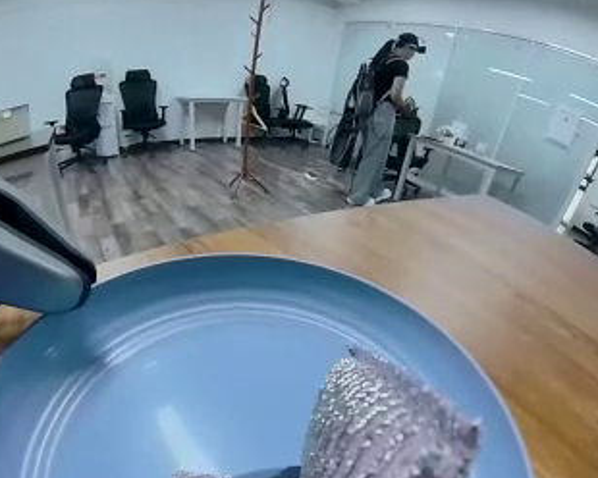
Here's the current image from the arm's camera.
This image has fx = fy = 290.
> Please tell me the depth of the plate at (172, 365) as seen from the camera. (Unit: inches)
5.7 inches, roughly.
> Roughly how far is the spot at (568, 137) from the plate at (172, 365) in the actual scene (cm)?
Close to 418.6 centimetres.
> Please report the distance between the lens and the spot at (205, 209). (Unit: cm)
239.6 centimetres from the camera.
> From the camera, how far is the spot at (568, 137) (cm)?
It's about 265.0 centimetres away.
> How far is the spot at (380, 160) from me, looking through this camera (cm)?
I'd say 272.0 centimetres.
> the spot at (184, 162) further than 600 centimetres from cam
Nope.
